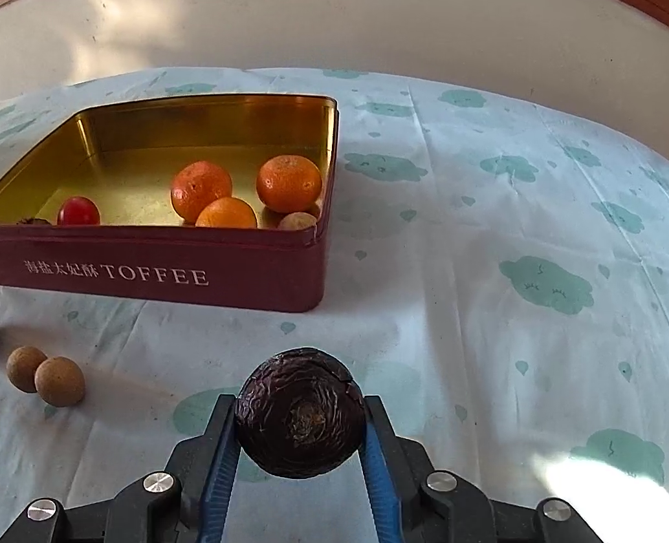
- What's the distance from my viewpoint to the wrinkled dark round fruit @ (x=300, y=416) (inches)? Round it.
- I'd estimate 4 inches.
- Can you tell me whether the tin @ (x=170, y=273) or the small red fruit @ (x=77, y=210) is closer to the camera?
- The closer one is the tin.
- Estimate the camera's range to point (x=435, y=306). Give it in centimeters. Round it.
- Point (x=435, y=306) sits about 21 centimeters away.
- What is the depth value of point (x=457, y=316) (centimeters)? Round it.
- About 20 centimeters from the camera.
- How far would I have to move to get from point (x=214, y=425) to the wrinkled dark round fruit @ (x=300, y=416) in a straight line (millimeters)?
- It comes to 23 millimeters.
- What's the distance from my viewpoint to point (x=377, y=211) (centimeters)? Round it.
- It's 27 centimeters away.
